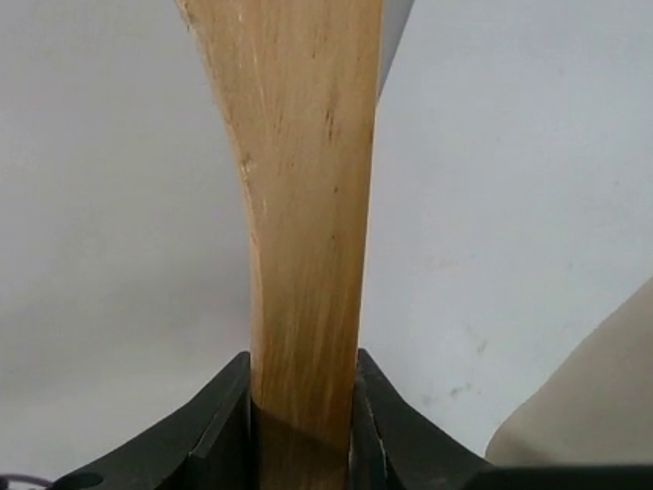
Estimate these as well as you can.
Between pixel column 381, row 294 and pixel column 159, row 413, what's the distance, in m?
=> 0.366 metres or so.
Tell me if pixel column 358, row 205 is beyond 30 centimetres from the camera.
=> no
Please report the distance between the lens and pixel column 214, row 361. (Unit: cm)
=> It's roughly 81.1 centimetres from the lens.
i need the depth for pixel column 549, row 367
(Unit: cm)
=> About 45.6 centimetres.
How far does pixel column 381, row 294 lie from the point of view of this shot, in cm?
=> Maybe 63.9 centimetres.
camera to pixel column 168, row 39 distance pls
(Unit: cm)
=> Roughly 65.4 centimetres from the viewpoint.
